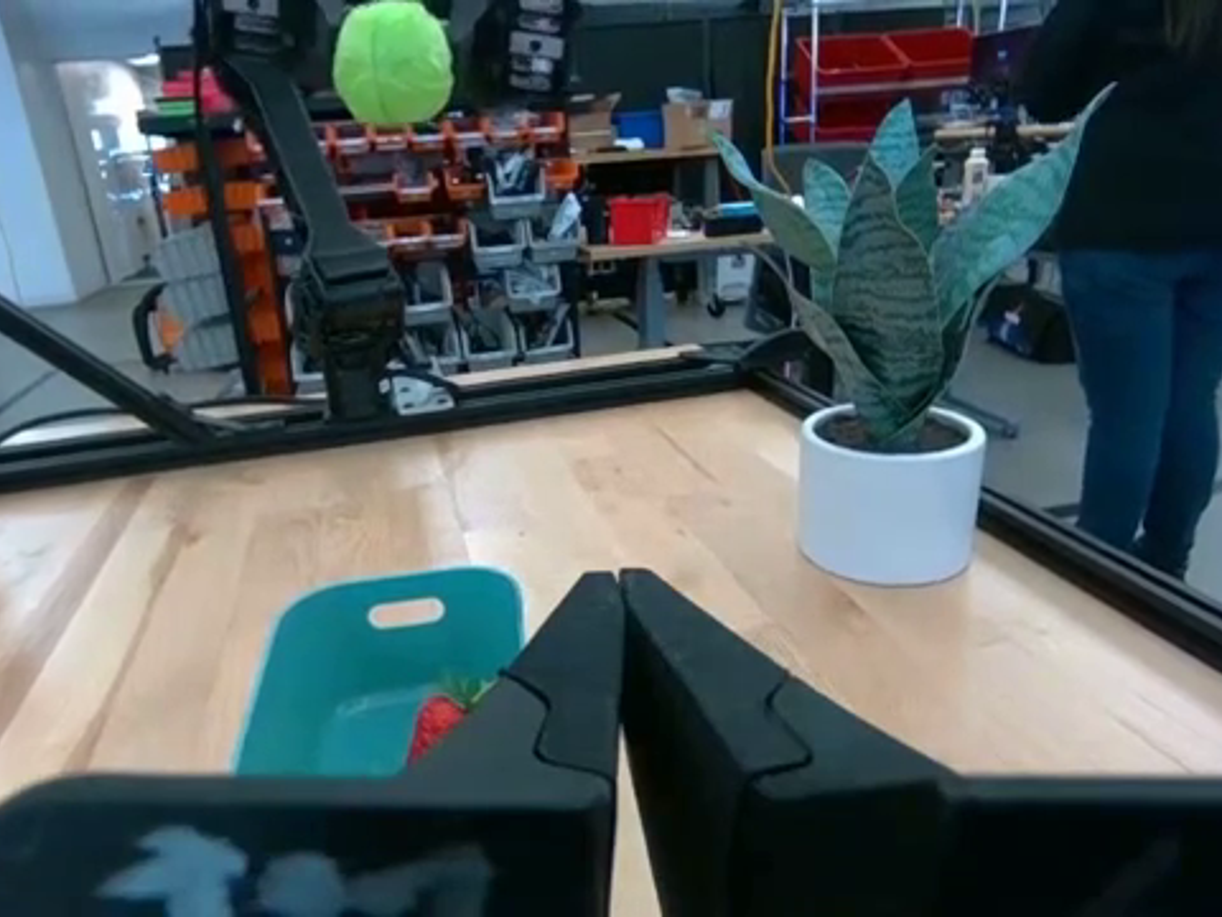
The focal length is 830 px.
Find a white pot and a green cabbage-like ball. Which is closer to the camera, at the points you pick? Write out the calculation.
White pot: pixel (889, 505), depth ≈ 42.5 cm
Green cabbage-like ball: pixel (390, 64), depth ≈ 33.2 cm
Compare the depths: 33.2 < 42.5
Closer: green cabbage-like ball
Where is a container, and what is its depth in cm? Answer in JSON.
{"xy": [352, 673], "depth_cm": 37.1}
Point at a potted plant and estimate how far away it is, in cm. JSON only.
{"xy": [905, 268], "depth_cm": 37.1}
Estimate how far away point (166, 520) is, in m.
0.59
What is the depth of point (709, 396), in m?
0.76
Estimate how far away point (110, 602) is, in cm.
49.0
